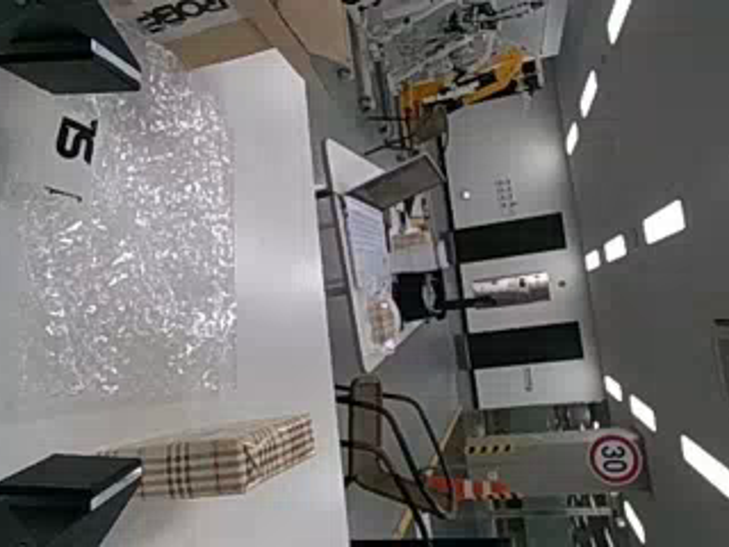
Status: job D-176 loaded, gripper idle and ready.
Need depth of the spot at pixel (265, 272) from the camera. [cm] approx. 58 centimetres
For this photo, is the spot at pixel (702, 365) or the spot at pixel (650, 415) closer to the camera? the spot at pixel (702, 365)
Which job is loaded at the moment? Job D-176.
Depth estimate for the bubble wrap seen at (140, 249), please. [cm] approx. 35 centimetres
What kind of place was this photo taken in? It looks like an indoor workshop or lab with white tables and ceiling lights.
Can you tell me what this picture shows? A sideways view of a workshop shows a white table with bubble wrap and a plaid-wrapped package, with another table, chairs and equipment behind it.
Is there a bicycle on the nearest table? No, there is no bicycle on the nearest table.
From the spot at pixel (570, 263), how far is the bubble wrap seen at (140, 249), in cm? approx. 933 centimetres
